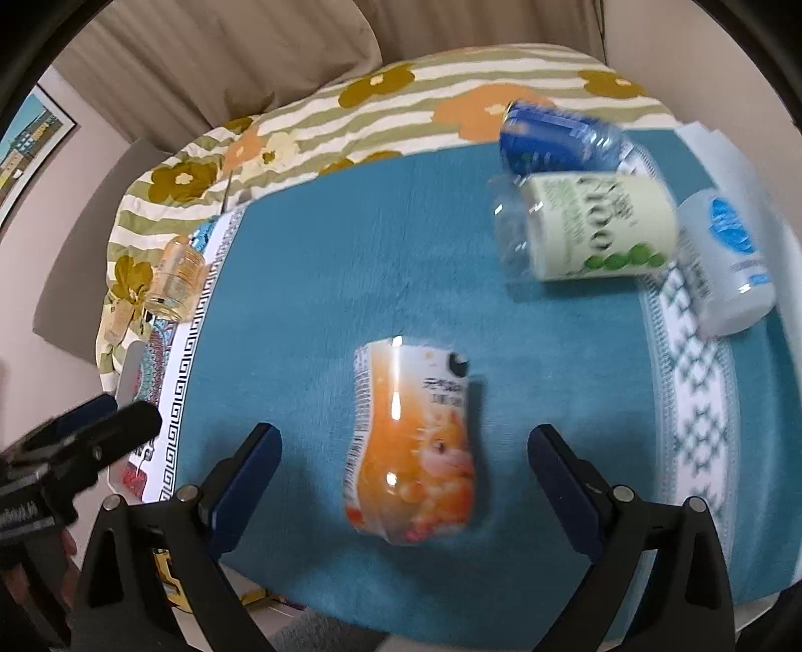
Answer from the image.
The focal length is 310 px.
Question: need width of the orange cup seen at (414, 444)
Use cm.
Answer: 5.0 centimetres wide.

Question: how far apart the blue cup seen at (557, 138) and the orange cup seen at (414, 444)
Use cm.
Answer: 20.1 centimetres or so.

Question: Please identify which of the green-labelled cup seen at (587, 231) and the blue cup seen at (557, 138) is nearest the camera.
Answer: I'd say the green-labelled cup.

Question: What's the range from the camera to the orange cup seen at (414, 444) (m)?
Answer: Its depth is about 0.116 metres.

